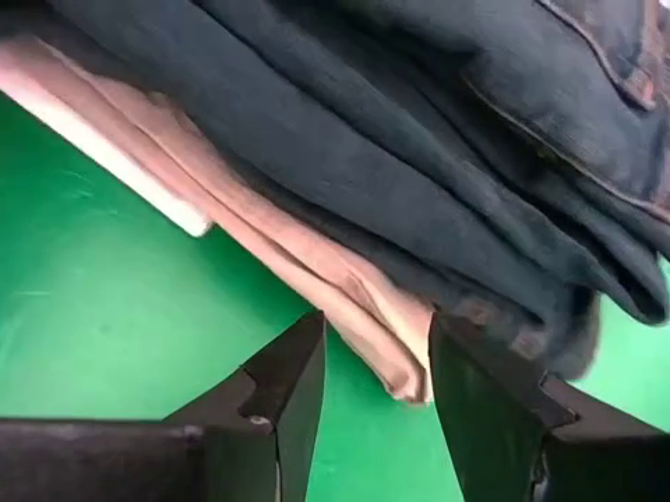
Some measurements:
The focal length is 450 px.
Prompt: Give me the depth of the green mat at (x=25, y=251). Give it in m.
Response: I'd say 0.182 m.

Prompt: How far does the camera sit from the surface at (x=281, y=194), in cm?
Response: The depth is 18.9 cm.

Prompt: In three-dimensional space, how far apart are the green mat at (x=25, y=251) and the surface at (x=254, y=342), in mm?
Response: Somewhere around 103 mm.

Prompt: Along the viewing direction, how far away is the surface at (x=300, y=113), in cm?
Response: 16.4 cm.

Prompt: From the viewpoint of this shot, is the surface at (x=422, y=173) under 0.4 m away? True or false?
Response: true

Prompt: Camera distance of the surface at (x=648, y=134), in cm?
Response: The surface at (x=648, y=134) sits about 17.7 cm away.

